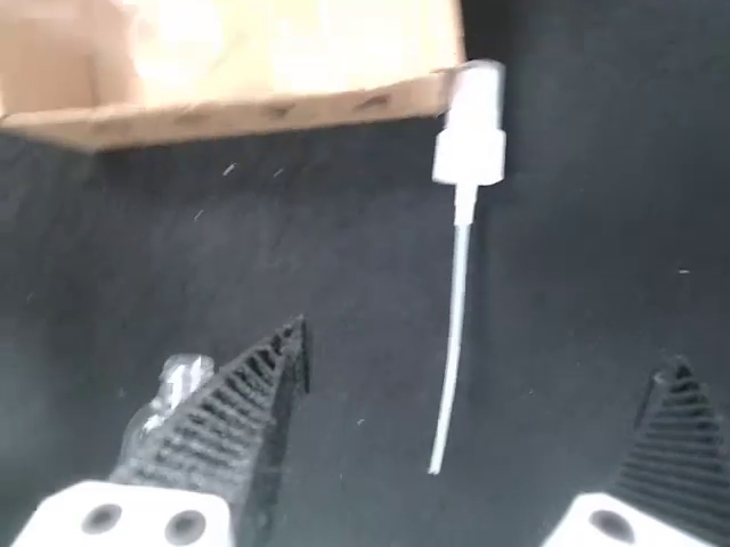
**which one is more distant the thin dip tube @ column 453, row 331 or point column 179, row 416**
thin dip tube @ column 453, row 331

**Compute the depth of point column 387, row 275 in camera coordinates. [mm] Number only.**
206

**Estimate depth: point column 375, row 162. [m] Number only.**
0.205

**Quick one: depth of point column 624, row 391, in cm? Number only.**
19.6

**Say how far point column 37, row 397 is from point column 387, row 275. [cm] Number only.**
16.7

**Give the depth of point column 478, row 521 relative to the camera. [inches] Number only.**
8.1

